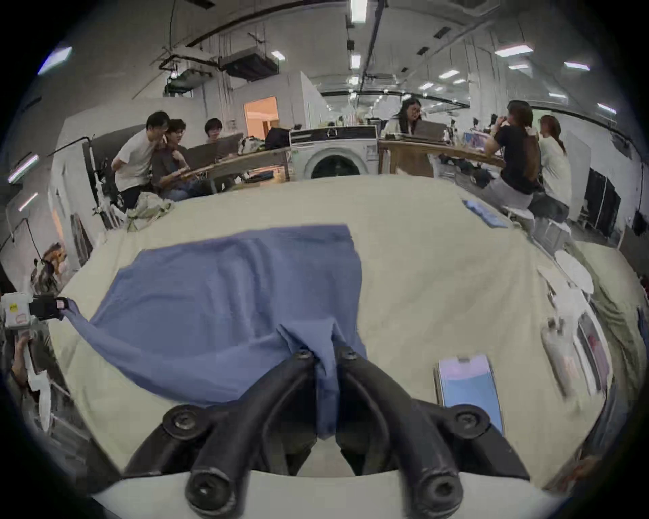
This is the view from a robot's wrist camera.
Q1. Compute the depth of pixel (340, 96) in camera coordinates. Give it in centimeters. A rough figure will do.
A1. 550

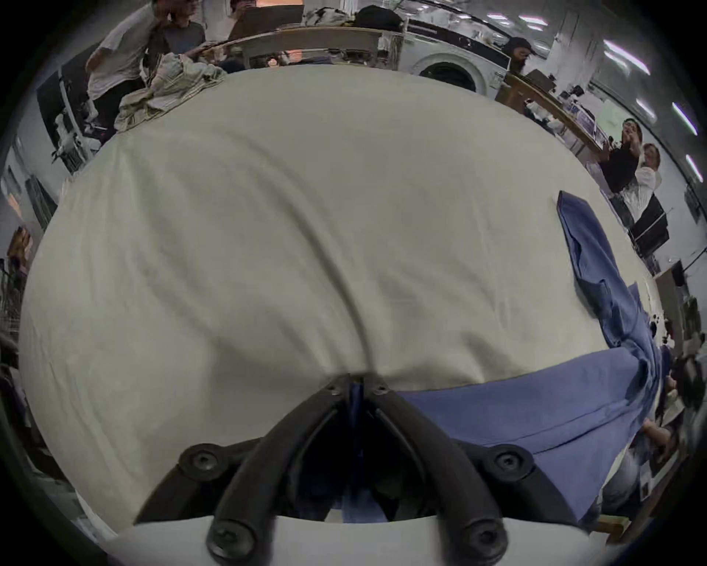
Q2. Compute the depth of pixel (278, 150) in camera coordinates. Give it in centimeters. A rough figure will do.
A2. 15

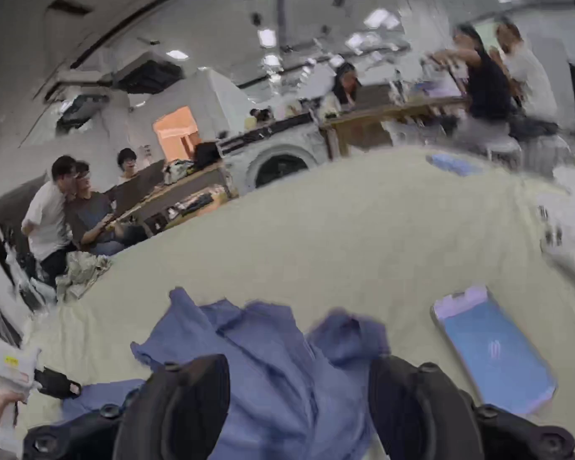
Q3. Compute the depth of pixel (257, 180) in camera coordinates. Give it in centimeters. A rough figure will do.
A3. 144

